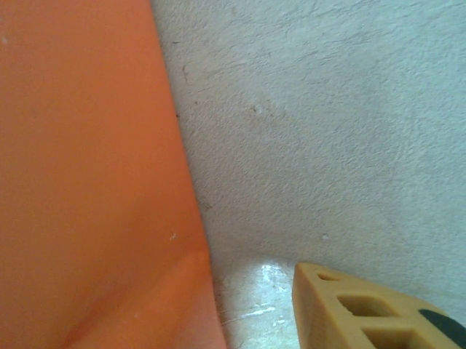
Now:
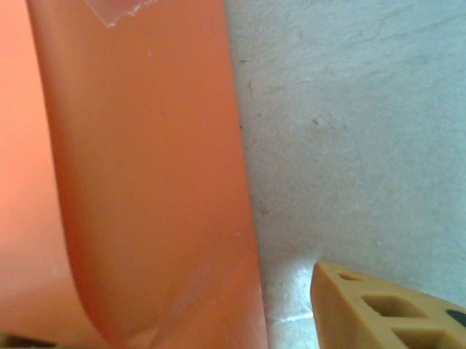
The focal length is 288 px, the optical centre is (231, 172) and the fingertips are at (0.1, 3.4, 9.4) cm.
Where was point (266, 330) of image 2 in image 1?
[218, 329]
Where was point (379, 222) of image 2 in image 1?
[324, 215]
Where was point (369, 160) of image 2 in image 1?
[311, 149]
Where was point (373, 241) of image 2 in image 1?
[318, 234]
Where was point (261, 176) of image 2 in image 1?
[201, 169]
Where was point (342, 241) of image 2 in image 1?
[287, 235]
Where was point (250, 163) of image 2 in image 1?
[190, 156]
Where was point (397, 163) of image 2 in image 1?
[339, 153]
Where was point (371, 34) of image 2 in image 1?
[307, 9]
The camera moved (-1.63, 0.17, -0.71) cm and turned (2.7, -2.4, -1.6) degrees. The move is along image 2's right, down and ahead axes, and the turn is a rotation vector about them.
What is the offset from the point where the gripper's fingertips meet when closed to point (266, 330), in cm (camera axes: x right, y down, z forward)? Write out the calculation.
In image 1: (218, 329)
Lens distortion: small
With the camera's turn undone = (218, 329) rotated by (-2.7, 2.4, 1.6) degrees = (225, 347)
Parallax in x = 225 - 266 = -41 px
Pixels from centre = 225 - 231 = -6 px
Depth = (focal length * move right - pixels from centre * move ahead) / parallax = (288 * (-1.63) - (-6) * (-0.71)) / (-41) = (-469.44 - 4.26) / (-41) = -473.7 / (-41) = 11.6 cm
Right of the camera = (x - centre x) * depth / focal length = (266 - 231) * 11.6 / 288 = 1.4 cm
Down from the camera = (y - centre y) * depth / focal length = (330 - 172) * 11.6 / 288 = 6.4 cm
Offset = (right, down, depth) - fingertips = (1.4, 6.4, 11.6) - (0.1, 3.4, 9.4) = (1.3, 3.0, 2.2) cm
Between the fingers? no
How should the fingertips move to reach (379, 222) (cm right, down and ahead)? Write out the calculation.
In image 1: (324, 215)
Lens distortion: small
With the camera's turn undone = (324, 215) rotated by (-2.7, 2.4, 1.6) degrees = (337, 233)
Parallax in x = 337 - 379 = -42 px
Pixels from centre = 337 - 231 = 106 px
Depth = (focal length * move right - pixels from centre * move ahead) / parallax = (288 * (-1.63) - 106 * (-0.71)) / (-42) = (-469.44 - (-75.26)) / (-42) = -394.18 / (-42) = 9.4 cm
Right of the camera = (x - centre x) * depth / focal length = (379 - 231) * 9.4 / 288 = 4.8 cm
Down from the camera = (y - centre y) * depth / focal length = (222 - 172) * 9.4 / 288 = 1.6 cm
Offset = (right, down, depth) - fingertips = (4.8, 1.6, 9.4) - (0.1, 3.4, 9.4) = (4.7, -1.8, 0.0) cm
Between the fingers? maybe
